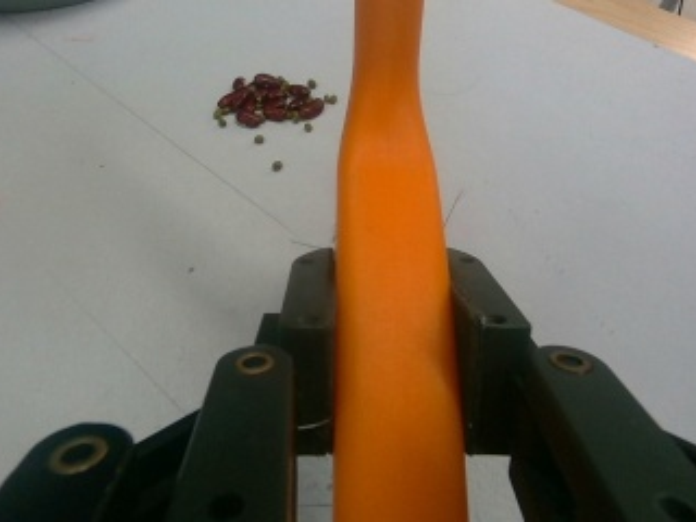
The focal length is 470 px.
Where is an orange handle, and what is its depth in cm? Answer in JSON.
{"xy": [401, 477], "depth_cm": 7.4}
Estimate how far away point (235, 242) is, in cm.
22.9
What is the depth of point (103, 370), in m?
0.192
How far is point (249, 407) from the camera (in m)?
0.061
